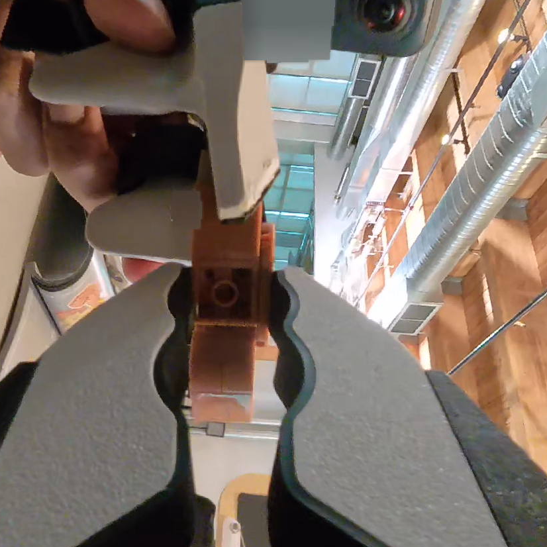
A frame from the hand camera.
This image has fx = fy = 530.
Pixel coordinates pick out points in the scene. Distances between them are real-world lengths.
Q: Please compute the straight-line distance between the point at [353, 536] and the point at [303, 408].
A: 2.3 cm.
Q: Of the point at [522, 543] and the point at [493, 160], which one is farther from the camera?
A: The point at [493, 160].
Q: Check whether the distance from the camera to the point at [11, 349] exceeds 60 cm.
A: No.
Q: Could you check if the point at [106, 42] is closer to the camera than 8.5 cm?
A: No.
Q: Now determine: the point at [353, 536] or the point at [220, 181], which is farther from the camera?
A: The point at [220, 181].
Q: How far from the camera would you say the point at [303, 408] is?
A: 8.5 cm.
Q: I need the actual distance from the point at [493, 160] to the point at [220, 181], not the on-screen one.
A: 382.8 cm.
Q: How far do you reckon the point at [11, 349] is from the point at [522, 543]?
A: 28.6 cm.
